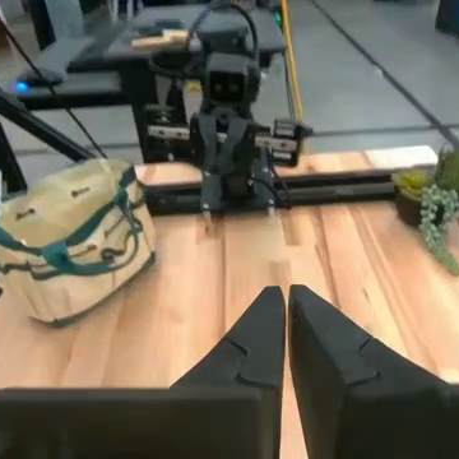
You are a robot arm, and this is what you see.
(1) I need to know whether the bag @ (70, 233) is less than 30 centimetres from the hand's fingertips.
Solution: No.
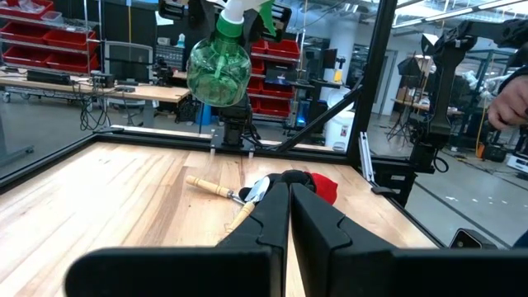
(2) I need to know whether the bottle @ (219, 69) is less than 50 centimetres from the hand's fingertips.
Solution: Yes.
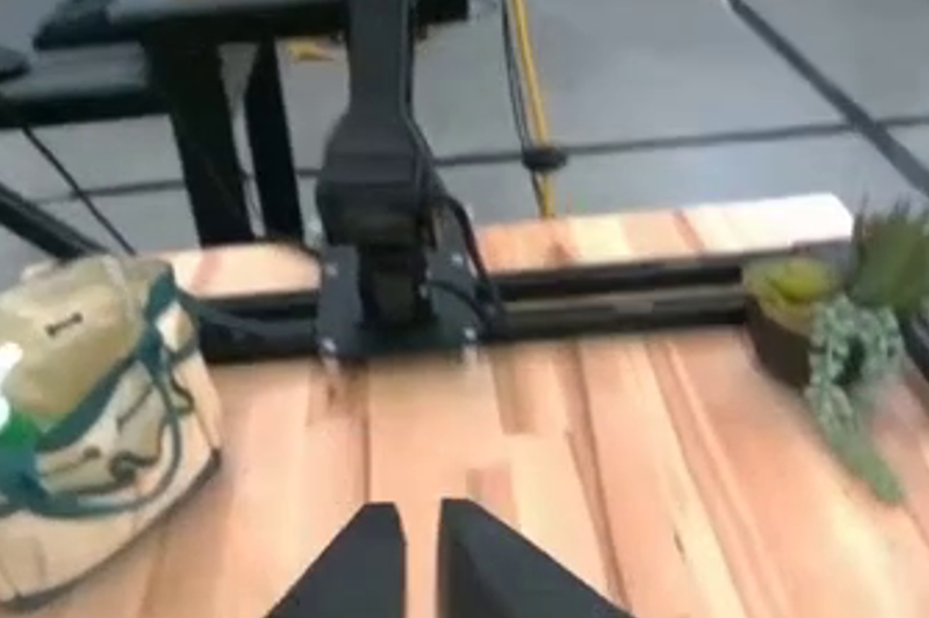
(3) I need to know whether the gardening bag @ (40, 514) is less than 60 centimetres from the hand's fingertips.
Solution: Yes.
